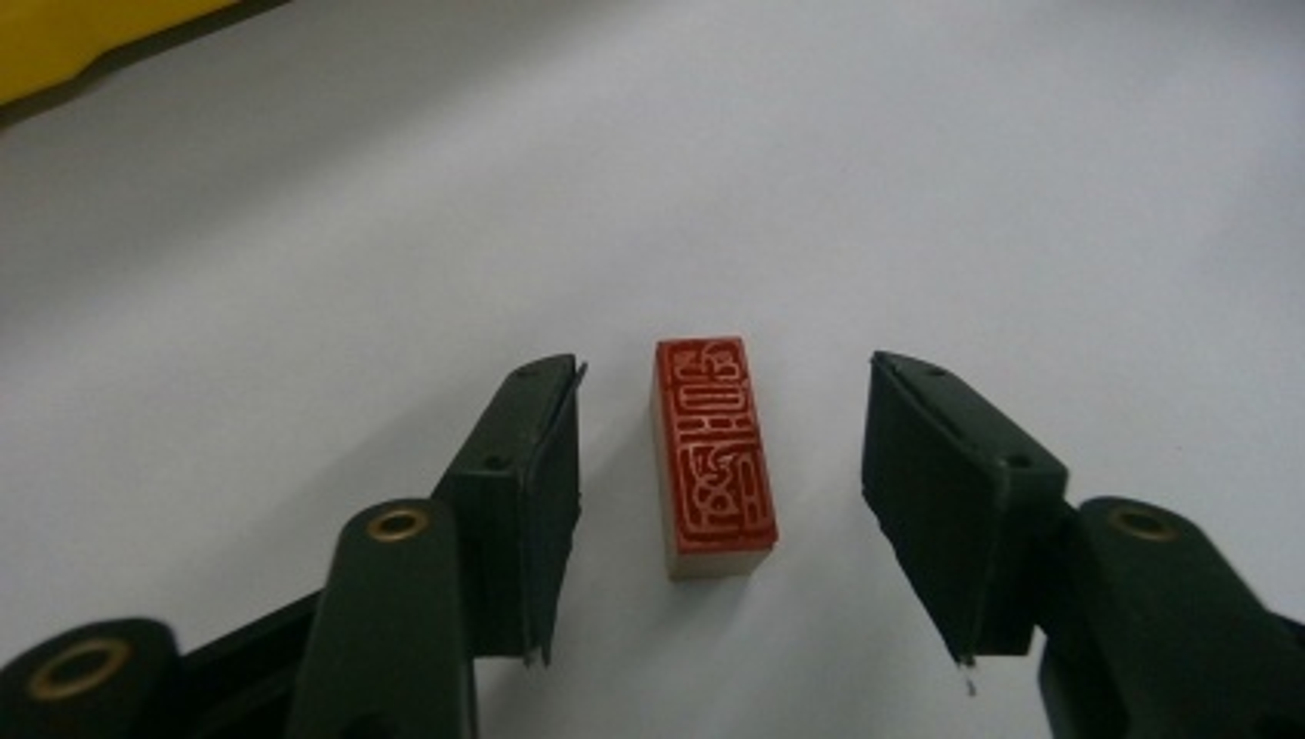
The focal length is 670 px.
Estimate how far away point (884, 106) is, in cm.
17.9
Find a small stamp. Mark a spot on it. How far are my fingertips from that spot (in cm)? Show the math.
Where the fingertips would meet: pixel (710, 413), depth ≈ 11.4 cm
Small stamp: pixel (715, 460), depth ≈ 10.4 cm
Forward = object depth - fingertip depth = 10.4 - 11.4 = -1.0 cm
Right of the fingertips ≈ 0.0 cm
Down from the fingertips ≈ 0.7 cm
Straight-line distance = √(forward² + right² + down²) = √((-1.0)² + 0.0² + 0.7²) = 1.2 cm
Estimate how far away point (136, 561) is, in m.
0.108
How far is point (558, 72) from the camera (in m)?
0.172
